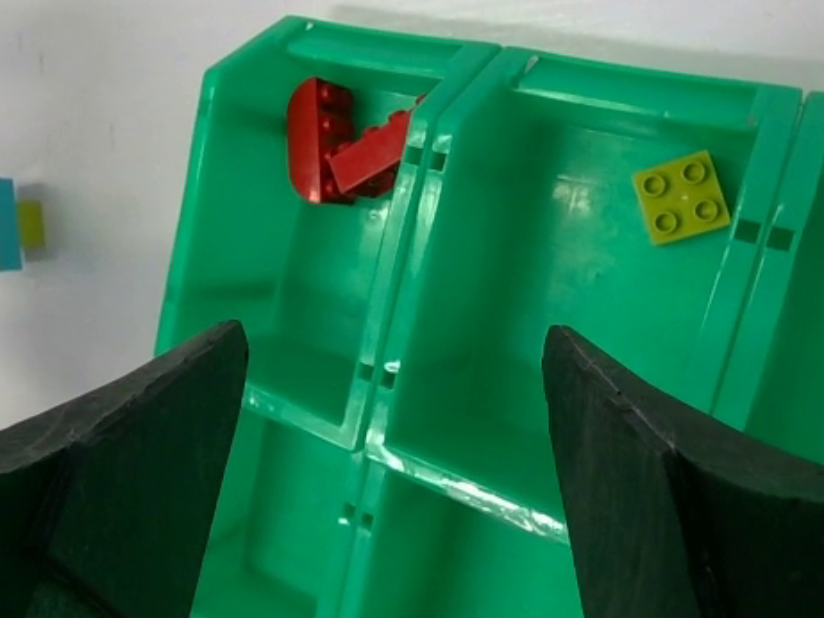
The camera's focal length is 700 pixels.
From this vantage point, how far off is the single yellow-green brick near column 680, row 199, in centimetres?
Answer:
28.3cm
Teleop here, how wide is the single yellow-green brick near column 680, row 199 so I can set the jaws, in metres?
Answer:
0.031m
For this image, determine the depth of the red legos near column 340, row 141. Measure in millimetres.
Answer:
358mm
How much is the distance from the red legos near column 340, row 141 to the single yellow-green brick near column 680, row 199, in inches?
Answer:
6.6in
